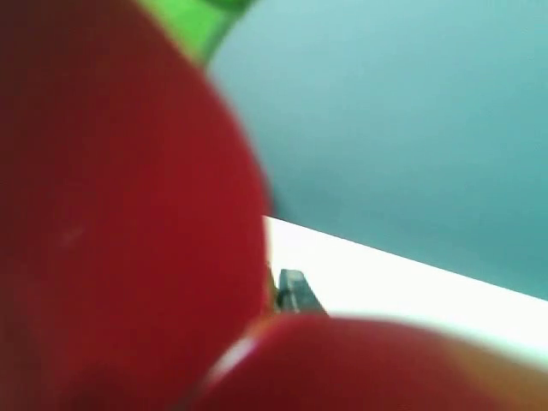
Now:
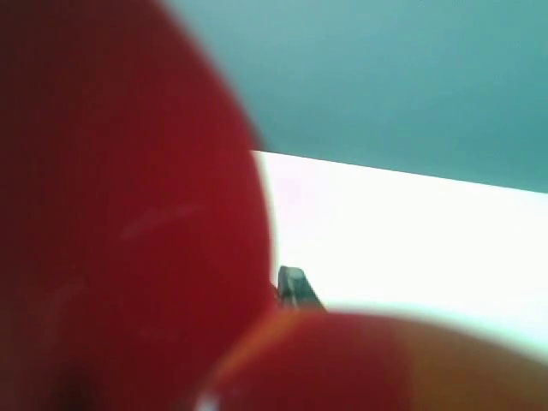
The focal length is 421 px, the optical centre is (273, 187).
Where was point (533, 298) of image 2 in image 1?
out of view
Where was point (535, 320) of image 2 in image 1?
out of view
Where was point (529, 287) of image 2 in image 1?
out of view
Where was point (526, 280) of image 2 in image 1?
out of view
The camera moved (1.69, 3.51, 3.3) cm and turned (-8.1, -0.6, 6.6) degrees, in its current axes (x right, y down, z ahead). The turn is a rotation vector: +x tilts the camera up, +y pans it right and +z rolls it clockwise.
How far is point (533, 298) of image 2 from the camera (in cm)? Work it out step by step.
Same point in image 1: out of view, so can't triangulate
Depth ≈ 25.4 cm
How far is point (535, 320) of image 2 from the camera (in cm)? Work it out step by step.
Same point in image 1: out of view, so can't triangulate
Depth ≈ 24.6 cm
